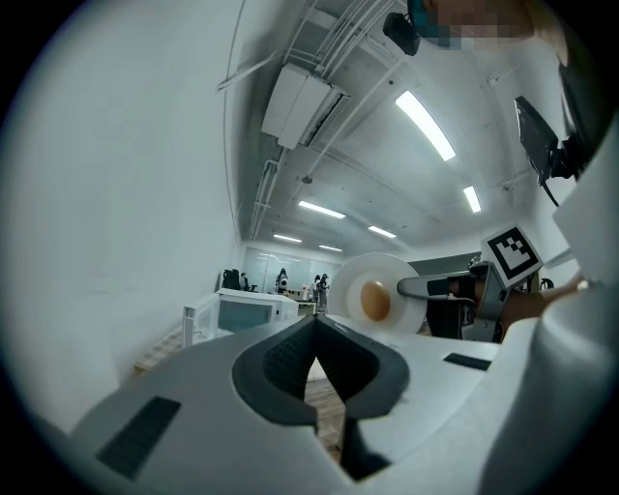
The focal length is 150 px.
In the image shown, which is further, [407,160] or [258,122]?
[407,160]

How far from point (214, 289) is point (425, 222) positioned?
5942 mm

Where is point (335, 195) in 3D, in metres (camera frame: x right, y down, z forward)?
(0.657, -1.407, 3.937)

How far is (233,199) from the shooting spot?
2.152 m

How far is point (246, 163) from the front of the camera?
2.348 m

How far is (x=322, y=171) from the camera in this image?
308.2 cm

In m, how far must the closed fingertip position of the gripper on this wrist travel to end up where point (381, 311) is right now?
0.162

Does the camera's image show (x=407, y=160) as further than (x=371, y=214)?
No

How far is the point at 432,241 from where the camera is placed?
4.892m

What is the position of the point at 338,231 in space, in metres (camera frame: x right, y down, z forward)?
(1.199, -0.630, 6.313)

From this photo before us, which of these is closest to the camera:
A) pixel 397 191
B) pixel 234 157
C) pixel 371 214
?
pixel 234 157

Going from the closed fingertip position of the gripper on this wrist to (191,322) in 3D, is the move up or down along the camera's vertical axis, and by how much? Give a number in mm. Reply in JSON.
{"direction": "down", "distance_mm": 161}

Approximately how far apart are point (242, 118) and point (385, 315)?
1.917m

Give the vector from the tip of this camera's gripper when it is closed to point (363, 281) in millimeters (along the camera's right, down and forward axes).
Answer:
(79, 7, 124)

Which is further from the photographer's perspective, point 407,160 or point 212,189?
point 407,160

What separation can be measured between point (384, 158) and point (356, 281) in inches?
114.01

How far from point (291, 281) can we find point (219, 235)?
4341mm

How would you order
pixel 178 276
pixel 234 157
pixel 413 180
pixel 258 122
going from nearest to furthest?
pixel 178 276, pixel 234 157, pixel 258 122, pixel 413 180

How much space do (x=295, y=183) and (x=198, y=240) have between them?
3.076 meters

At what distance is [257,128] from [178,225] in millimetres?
1950

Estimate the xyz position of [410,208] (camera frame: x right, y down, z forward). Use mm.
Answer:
(2828, -1077, 3649)

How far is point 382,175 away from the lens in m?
2.669

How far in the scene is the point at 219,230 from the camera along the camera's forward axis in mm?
1732

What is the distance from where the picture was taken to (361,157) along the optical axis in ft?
7.688

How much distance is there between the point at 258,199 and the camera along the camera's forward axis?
2878 mm

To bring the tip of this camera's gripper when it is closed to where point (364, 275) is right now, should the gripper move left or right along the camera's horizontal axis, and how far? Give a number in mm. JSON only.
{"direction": "right", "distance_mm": 80}

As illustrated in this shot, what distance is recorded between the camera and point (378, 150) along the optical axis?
7.003 ft
